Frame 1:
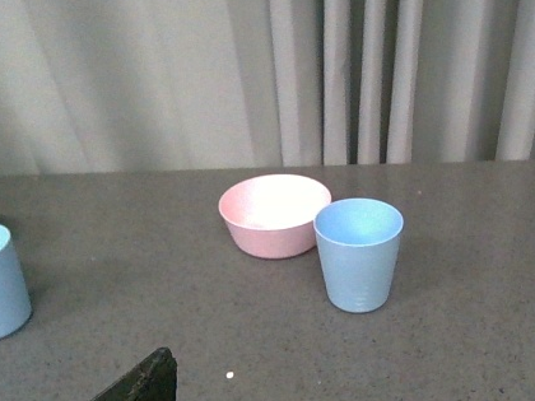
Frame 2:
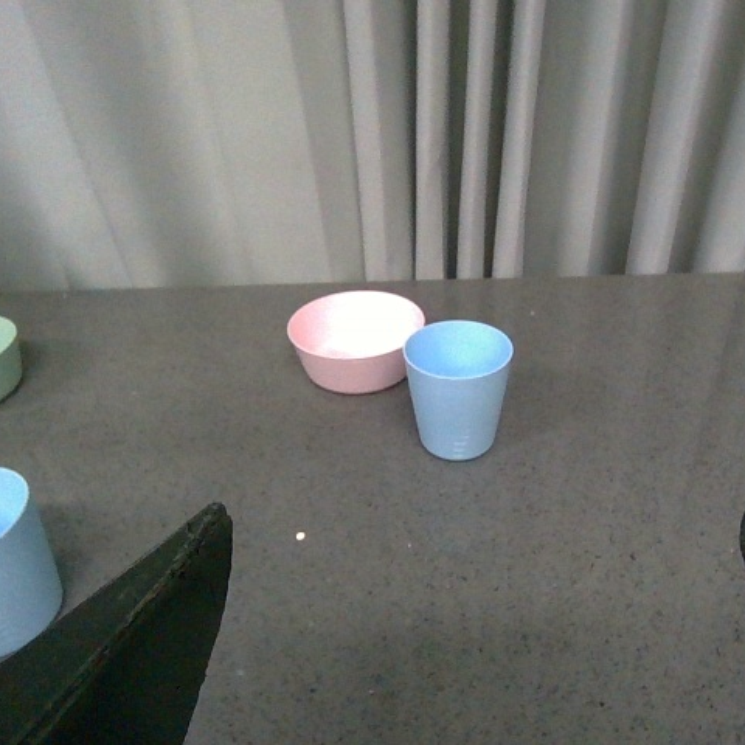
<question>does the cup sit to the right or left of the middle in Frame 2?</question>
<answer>Left.</answer>
